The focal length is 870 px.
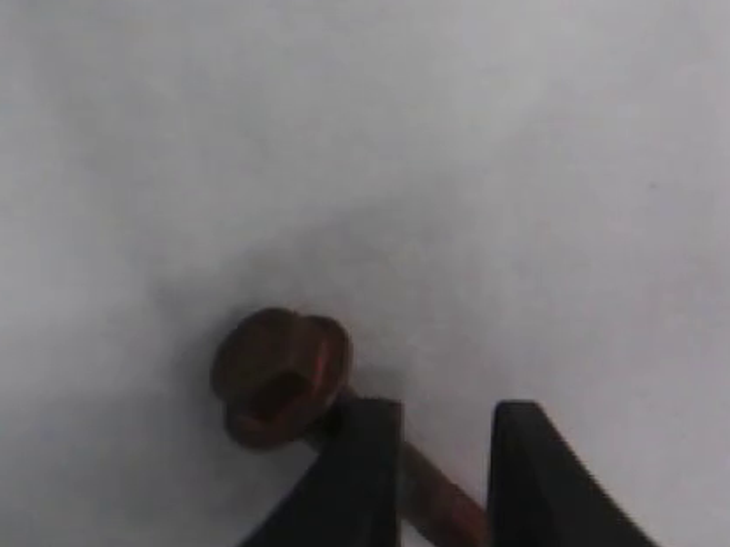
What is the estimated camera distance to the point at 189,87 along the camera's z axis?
111mm

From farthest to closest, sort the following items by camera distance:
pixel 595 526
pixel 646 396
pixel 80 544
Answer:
pixel 646 396, pixel 80 544, pixel 595 526

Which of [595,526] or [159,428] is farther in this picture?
[159,428]

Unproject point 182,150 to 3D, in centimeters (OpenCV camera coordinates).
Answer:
(-2.4, -1.6, 11.5)

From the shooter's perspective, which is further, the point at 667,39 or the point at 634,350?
the point at 634,350

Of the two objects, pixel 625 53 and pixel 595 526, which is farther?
pixel 625 53

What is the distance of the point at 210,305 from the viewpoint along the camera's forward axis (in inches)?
4.95

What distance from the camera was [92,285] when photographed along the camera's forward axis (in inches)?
4.71

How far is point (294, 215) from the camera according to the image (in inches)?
4.85

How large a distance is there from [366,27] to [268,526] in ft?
0.210

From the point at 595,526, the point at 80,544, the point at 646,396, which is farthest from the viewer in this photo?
the point at 646,396

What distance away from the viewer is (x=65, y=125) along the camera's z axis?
10.9 centimetres

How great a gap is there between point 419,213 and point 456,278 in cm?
1.4

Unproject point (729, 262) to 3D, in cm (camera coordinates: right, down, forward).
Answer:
(6.5, -0.2, 15.0)

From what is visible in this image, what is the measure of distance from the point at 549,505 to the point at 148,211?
2.51 inches

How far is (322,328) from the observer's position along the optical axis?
12.0cm

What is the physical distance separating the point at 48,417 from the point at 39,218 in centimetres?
3.0

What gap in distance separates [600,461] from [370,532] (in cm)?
8.7

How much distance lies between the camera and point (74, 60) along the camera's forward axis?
0.106m

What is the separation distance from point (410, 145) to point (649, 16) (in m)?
0.041

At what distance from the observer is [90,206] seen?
0.115 metres

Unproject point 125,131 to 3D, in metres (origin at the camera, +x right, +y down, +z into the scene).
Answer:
(-0.030, -0.018, 0.112)

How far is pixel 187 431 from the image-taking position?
134 millimetres
